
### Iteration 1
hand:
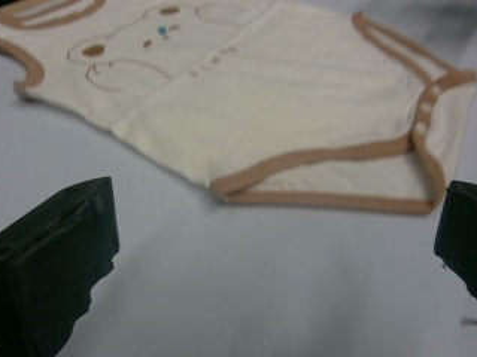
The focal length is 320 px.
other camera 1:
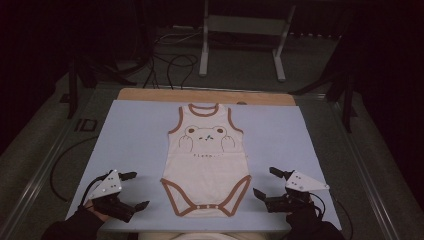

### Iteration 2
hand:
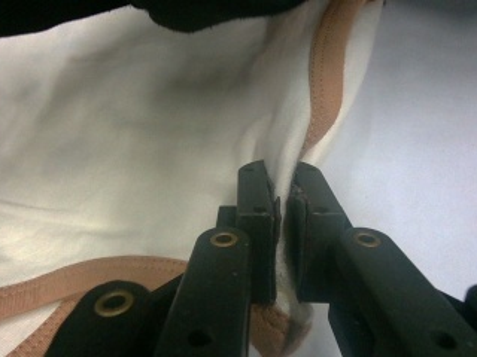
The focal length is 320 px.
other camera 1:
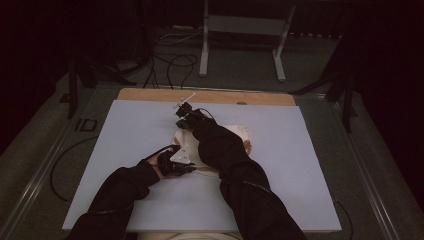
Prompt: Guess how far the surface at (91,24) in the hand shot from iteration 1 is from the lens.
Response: 35.1cm

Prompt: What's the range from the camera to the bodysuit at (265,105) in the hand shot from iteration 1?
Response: 24.6cm

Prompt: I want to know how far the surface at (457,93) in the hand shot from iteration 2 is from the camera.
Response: 12.9cm

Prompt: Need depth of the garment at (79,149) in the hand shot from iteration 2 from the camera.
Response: 14.5cm

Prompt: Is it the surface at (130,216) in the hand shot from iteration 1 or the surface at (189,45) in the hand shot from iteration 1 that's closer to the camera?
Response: the surface at (130,216) in the hand shot from iteration 1

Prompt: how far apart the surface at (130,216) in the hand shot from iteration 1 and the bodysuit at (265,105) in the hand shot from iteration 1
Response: 12.9cm

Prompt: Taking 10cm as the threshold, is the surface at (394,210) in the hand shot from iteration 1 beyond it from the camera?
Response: yes

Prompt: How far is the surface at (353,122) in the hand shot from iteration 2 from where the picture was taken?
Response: 13.1cm

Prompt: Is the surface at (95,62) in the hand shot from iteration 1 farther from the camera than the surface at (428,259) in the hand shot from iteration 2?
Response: yes

